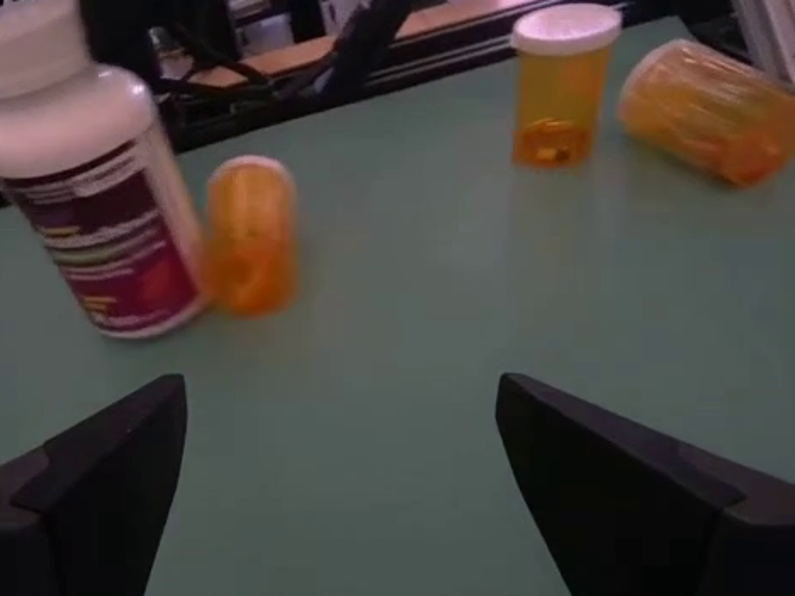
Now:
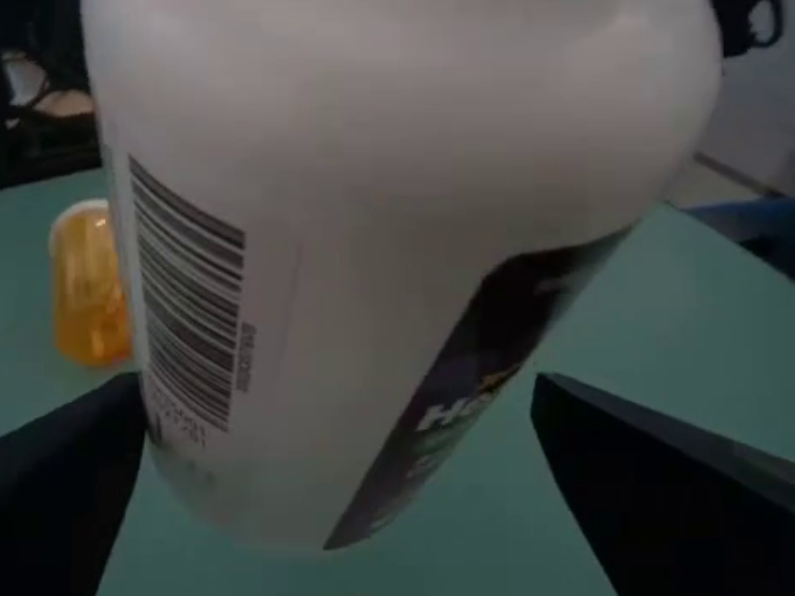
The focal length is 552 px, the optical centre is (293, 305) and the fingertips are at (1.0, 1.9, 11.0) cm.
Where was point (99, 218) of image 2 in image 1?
[265, 168]
